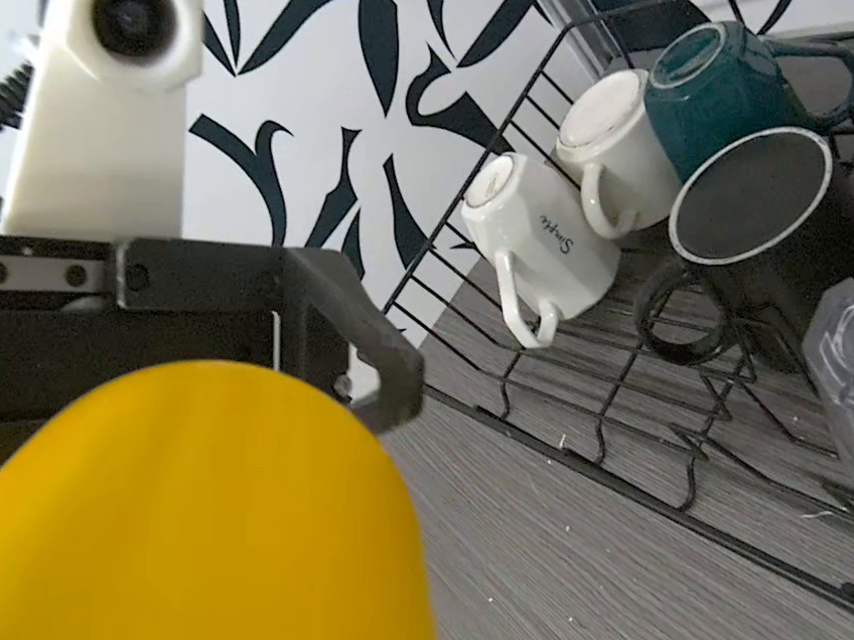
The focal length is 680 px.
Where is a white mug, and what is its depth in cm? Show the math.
Location: (555, 262)
Endpoints: (476, 175), (581, 312)
Apparent span = √((581 - 476)² + (312 - 175)²) = 173 px
True span ≈ 12.2 cm
Distance = focal length · true span / apparent span = 680 · 12.2 / 173 = 48.0 cm
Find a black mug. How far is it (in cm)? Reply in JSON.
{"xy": [769, 232], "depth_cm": 30.8}
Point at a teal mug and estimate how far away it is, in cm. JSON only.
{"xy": [716, 90], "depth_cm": 37.7}
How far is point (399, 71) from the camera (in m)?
0.68
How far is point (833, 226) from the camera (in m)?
0.30
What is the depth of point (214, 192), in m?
0.62
